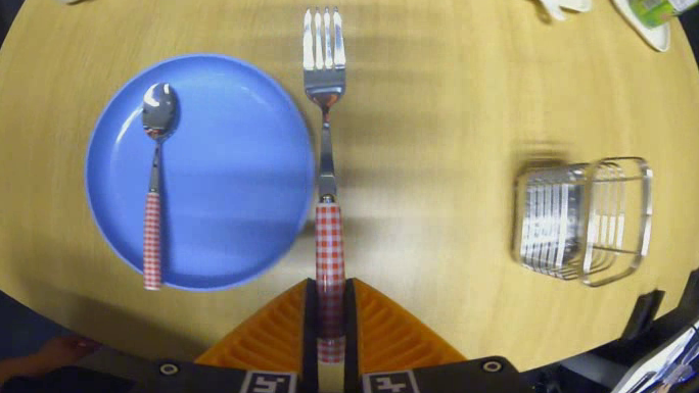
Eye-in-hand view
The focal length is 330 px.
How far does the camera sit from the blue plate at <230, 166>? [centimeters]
25.8 cm
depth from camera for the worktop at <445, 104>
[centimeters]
27.3 cm
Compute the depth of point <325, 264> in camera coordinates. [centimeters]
14.8 cm
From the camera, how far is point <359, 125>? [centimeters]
27.0 cm
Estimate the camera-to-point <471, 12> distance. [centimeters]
27.3 cm
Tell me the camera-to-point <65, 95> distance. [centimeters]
25.3 cm
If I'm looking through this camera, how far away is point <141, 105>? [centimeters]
24.5 cm
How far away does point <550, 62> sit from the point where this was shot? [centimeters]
27.7 cm
